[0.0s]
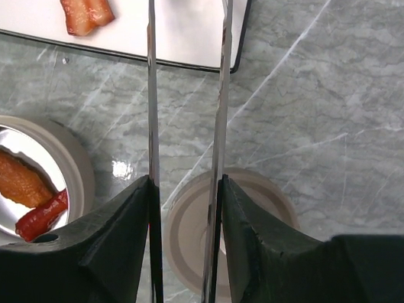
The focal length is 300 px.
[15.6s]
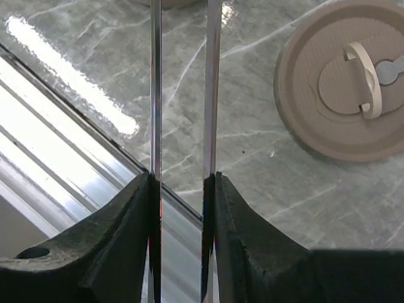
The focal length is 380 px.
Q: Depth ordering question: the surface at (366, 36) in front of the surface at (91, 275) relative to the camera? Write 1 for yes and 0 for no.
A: 0
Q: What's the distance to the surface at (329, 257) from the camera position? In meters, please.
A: 0.034
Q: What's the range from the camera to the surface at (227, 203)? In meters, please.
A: 0.112
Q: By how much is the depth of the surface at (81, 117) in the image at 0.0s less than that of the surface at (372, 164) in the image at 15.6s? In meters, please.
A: 0.041
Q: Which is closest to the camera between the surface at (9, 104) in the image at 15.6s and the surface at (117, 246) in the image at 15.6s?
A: surface at (117, 246) in the image at 15.6s
